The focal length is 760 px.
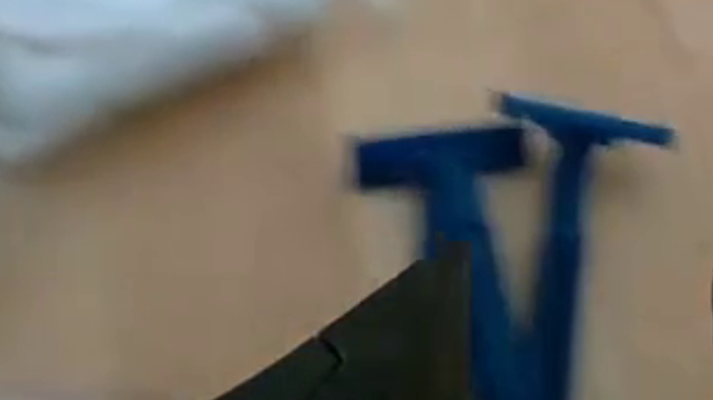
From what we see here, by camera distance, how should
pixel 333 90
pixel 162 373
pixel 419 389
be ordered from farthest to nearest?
1. pixel 333 90
2. pixel 162 373
3. pixel 419 389

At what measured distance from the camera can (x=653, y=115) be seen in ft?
0.577

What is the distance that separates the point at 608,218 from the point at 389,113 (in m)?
0.056

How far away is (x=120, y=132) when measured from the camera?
171 millimetres

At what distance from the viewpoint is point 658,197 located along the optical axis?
16.8cm

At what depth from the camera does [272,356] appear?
0.492 ft

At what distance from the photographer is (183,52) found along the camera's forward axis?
161mm

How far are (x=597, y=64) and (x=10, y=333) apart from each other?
0.450ft

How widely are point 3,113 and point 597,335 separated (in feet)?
0.398

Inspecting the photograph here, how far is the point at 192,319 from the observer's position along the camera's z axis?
0.153 meters

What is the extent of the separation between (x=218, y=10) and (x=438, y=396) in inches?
4.14

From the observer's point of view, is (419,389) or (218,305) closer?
(419,389)

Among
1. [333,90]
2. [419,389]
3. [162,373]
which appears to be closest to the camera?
[419,389]

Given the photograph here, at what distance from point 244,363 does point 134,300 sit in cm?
2.4

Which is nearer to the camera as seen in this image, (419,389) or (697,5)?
(419,389)

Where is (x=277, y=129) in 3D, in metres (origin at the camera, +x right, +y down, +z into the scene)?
(-0.016, -0.016, 0.172)

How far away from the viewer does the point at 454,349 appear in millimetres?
91

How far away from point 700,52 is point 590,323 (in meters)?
0.081

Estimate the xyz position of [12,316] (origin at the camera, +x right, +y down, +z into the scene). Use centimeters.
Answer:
(-6.0, 2.1, 15.3)

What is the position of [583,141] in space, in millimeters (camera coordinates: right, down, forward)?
(52, -13, 167)

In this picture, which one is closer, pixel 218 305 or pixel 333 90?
pixel 218 305

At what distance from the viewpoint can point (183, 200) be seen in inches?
6.46

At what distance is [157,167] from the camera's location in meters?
0.167
